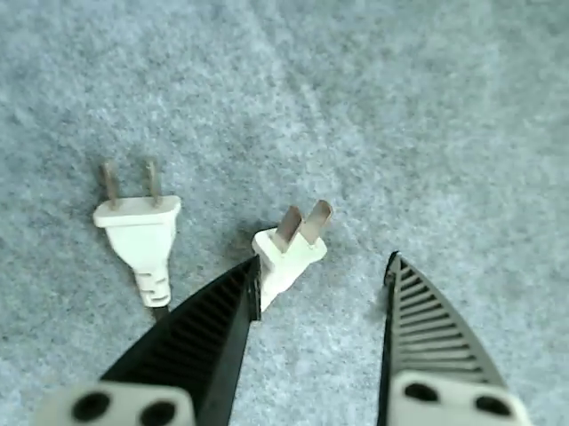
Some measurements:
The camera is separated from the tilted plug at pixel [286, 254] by 126 mm.
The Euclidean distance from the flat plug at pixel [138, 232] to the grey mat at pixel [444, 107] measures 99 mm.
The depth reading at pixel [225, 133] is 122 mm.
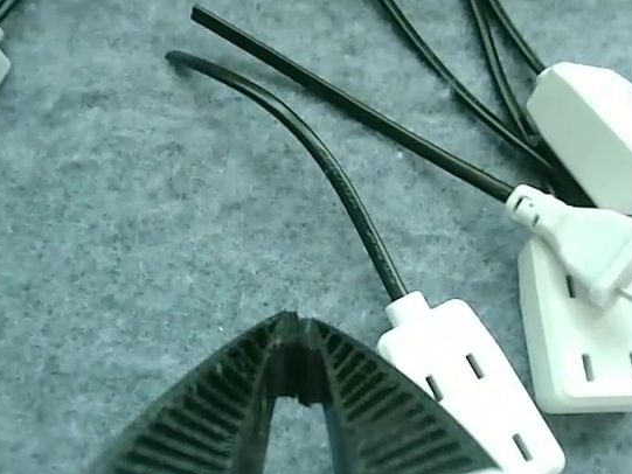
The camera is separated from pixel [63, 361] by 164 mm.
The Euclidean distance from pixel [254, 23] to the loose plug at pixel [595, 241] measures 145 mm.
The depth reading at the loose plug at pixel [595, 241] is 132 mm.
